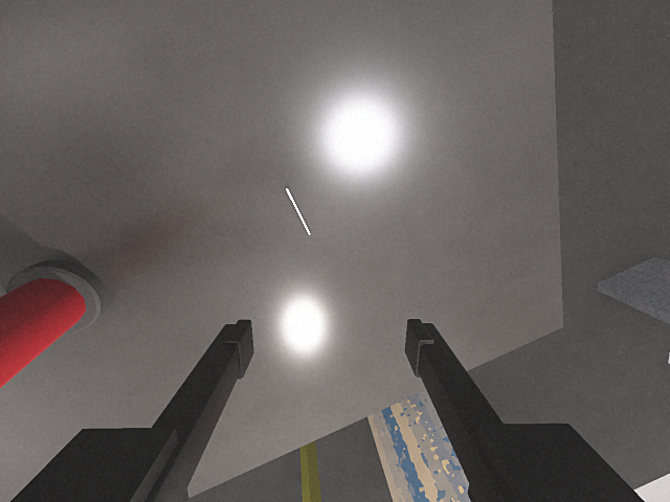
Input: distance gripper fingertips→the driver bit? Use inches. Answer in a sentence.
Output: The gap from the gripper tips to the driver bit is around 9.4 inches.
Input: What lateral correction lines the TCP up with pixel 359,241? Use inches. Answer in a sentence.
Output: The horizontal offset in the image from the tool tip to pixel 359,241 is 1.6 inches to the right.
Input: Should the gripper go up or down in the onboard camera view so it's aimed squarely at pixel 171,180? Answer in a sentence.
Output: From the wrist cam's viewpoint, getting the tool on pixel 171,180 means going up.
Input: Pixel 171,180, relative to the gripper: left side or right side? Answer in a sentence.
Output: Relative to the gripper, pixel 171,180 is on the left.
Input: The gripper should point straight at pixel 148,210. How far must it move in each in-plane direction? Use inches. Answer in a sentence.
Output: You point straight at pixel 148,210 after moving 8.2 inches to the left and 1.1 inches up.
Input: How far ahead along the tool axis is pixel 148,210 from the TCP? Use inches. Answer in a sentence.
Output: The fingertips would draw even with pixel 148,210 after a forward move of 8.3 inches.
